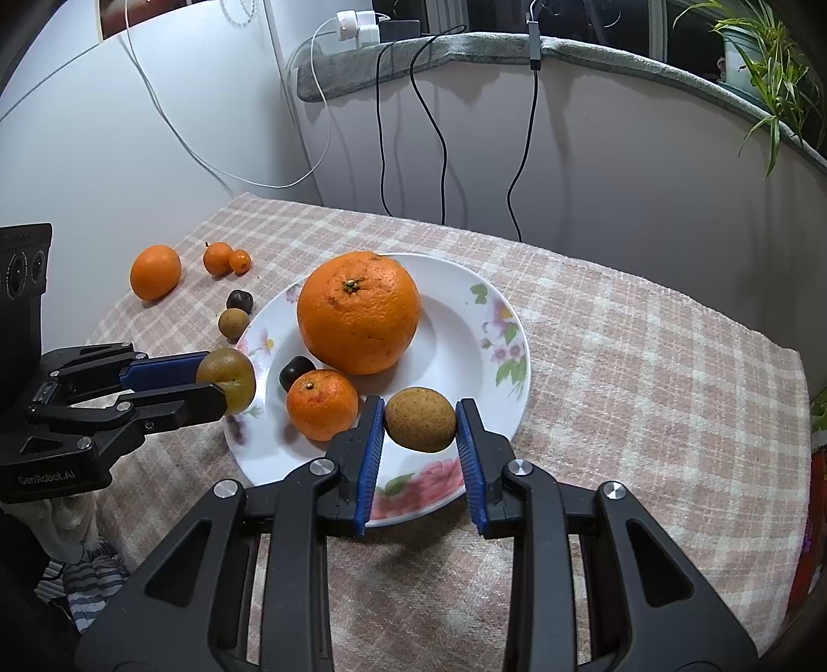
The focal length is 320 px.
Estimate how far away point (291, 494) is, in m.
0.07
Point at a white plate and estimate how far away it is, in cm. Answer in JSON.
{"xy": [469, 348], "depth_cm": 18.3}
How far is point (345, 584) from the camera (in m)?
0.12
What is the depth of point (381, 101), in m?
0.40
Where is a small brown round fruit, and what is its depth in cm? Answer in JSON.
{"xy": [420, 421], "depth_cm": 10.8}
